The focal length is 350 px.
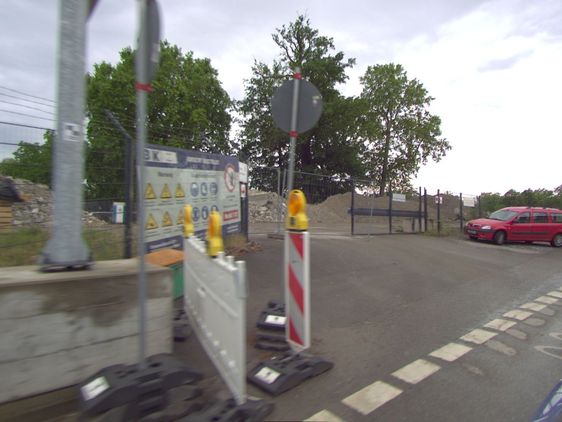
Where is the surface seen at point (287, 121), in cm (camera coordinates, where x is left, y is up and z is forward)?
(-8, 99, 401)

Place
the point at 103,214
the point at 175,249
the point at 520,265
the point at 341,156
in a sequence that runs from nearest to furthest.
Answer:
1. the point at 103,214
2. the point at 175,249
3. the point at 520,265
4. the point at 341,156

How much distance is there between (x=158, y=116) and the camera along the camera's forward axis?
8.25ft

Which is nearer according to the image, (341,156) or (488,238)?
(488,238)

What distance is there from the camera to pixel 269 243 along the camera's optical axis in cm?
915

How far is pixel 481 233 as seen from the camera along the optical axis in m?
14.5

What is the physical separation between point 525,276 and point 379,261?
3228 millimetres

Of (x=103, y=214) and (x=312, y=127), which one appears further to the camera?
(x=103, y=214)

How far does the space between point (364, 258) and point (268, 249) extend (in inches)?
96.5

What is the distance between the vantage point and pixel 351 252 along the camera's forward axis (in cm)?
923

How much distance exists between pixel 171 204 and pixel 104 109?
1.72 metres

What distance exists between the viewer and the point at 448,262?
920 centimetres

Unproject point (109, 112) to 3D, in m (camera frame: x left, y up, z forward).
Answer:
(2.58, 1.42, 5.32)

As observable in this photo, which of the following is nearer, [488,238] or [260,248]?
[260,248]

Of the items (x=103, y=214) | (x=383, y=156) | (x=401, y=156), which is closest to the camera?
(x=103, y=214)

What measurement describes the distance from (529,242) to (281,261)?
1323 centimetres

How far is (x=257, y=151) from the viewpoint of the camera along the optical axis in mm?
44478

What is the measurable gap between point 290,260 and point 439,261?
14.2 feet

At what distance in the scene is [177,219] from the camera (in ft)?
20.0

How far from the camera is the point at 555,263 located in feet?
31.6

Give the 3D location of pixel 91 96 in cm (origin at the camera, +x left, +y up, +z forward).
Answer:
(173, 101, 323)

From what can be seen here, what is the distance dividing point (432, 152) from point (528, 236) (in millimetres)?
33220

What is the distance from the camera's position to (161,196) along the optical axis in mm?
5763
